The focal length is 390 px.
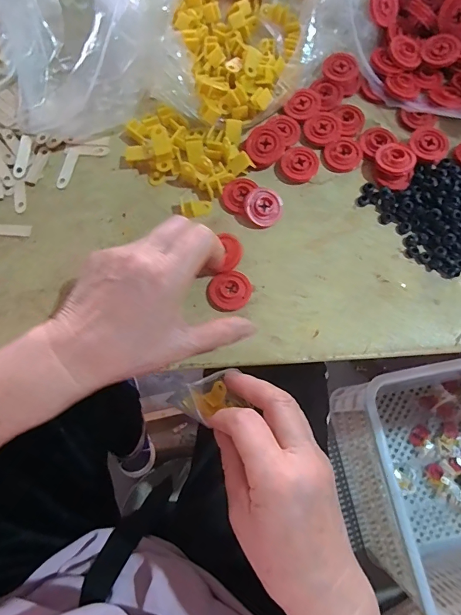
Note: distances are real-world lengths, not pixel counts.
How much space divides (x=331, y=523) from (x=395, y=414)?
0.853 metres

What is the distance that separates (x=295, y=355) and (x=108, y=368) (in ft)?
0.453

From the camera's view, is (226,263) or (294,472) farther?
(226,263)

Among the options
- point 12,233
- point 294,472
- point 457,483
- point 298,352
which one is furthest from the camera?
point 457,483

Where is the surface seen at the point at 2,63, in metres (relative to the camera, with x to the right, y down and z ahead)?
(-0.210, -0.225, 0.360)

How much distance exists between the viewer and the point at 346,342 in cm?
30.0

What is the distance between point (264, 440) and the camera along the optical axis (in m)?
0.232

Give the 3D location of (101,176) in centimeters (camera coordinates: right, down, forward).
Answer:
(-11.3, -11.5, 34.4)

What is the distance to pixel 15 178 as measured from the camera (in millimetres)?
340

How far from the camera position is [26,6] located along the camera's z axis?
13.66 inches

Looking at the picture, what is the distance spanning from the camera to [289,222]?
13.02 inches

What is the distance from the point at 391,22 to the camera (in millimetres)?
363

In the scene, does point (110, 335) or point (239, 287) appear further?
point (239, 287)

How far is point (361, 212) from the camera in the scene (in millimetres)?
332

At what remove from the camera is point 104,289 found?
24.9cm

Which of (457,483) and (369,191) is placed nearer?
(369,191)

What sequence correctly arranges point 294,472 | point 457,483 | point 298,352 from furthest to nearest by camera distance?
1. point 457,483
2. point 298,352
3. point 294,472

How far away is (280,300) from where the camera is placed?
0.312m

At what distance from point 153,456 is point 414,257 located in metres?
0.646

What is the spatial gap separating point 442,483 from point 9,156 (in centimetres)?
107.2

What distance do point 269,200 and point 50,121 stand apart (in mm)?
203

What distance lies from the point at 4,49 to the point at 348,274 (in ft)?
1.229

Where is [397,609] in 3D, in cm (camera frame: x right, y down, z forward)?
(36.3, 65.7, 85.0)
